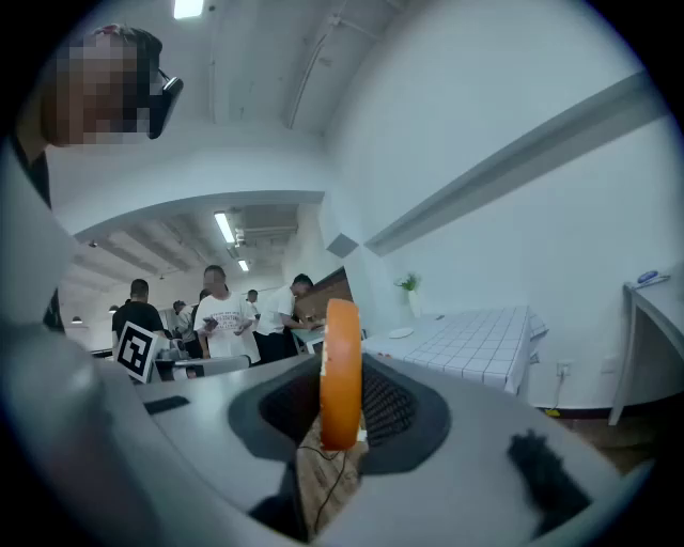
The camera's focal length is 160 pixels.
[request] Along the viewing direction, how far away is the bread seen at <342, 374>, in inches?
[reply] 3.5 in
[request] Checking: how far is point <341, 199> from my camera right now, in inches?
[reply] 61.1 in
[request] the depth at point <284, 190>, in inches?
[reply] 56.1 in
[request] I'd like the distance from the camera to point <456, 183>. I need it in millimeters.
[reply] 711 mm
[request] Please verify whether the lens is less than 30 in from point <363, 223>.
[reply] no
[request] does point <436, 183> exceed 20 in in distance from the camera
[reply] yes
